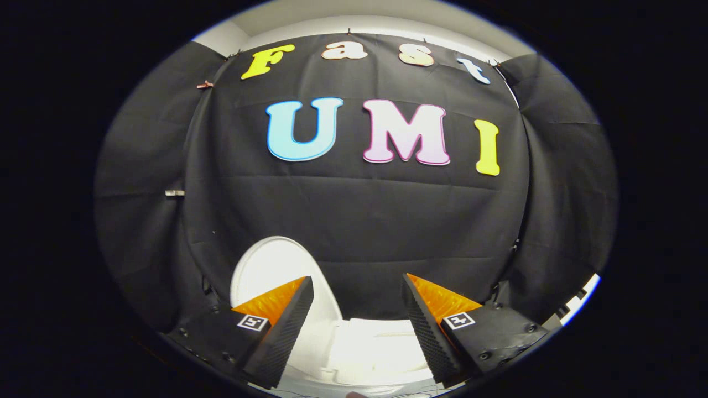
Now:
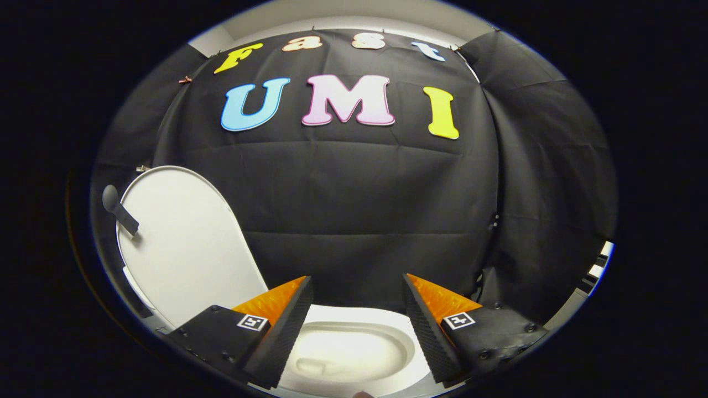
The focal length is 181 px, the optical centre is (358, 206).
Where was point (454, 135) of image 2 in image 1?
[496, 171]
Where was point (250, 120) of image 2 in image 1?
[305, 149]
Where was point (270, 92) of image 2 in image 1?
[323, 115]
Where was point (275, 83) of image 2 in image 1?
[326, 103]
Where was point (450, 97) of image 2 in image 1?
[496, 130]
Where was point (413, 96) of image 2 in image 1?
[465, 130]
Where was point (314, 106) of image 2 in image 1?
[375, 140]
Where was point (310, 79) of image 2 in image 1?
[365, 104]
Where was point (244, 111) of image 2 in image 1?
[296, 137]
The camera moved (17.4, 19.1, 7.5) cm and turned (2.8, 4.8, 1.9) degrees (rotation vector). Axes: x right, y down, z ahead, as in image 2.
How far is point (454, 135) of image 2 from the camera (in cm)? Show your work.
In image 1: (496, 171)
Lens distortion: too large to triangulate
Depth ≈ 69.2 cm
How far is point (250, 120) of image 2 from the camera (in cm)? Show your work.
In image 1: (305, 149)
Lens distortion: too large to triangulate
Depth ≈ 57.2 cm
